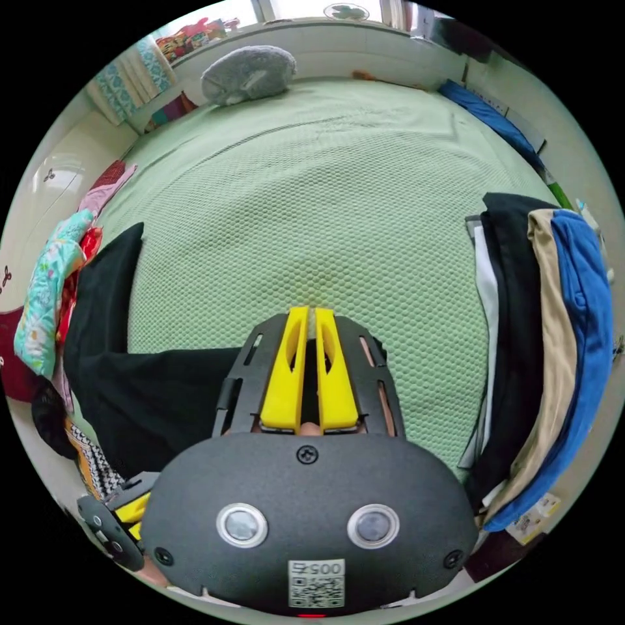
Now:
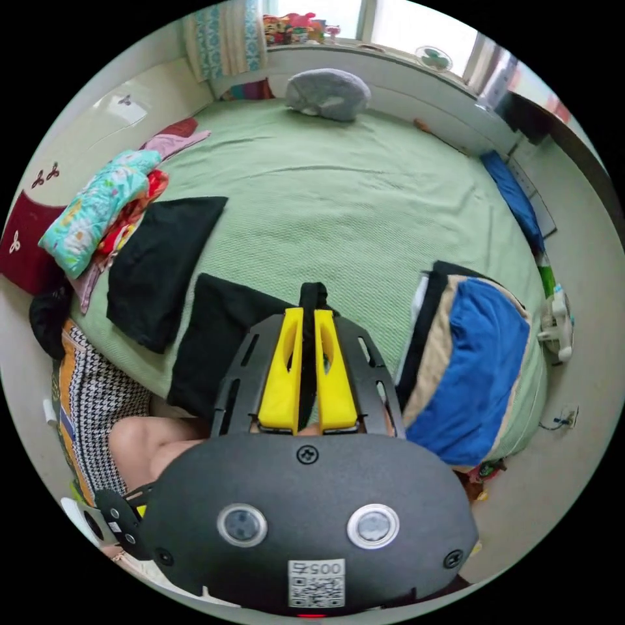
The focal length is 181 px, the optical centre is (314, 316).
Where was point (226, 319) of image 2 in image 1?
[178, 410]
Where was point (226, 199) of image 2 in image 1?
[142, 226]
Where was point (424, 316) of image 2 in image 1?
[512, 300]
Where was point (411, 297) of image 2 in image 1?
[471, 268]
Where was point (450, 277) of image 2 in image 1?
[532, 215]
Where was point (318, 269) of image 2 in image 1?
[292, 273]
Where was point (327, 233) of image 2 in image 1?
[290, 205]
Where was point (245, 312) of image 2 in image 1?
[196, 393]
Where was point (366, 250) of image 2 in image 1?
[367, 210]
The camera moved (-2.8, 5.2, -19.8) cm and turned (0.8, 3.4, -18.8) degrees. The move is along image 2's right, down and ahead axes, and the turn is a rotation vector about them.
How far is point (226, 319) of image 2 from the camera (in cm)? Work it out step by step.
Match in image 1: (178, 410)
Lens distortion: too large to triangulate
Estimated depth ≈ 36.2 cm
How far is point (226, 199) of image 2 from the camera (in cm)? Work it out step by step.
Match in image 1: (142, 226)
Lens distortion: too large to triangulate
Estimated depth ≈ 40.6 cm
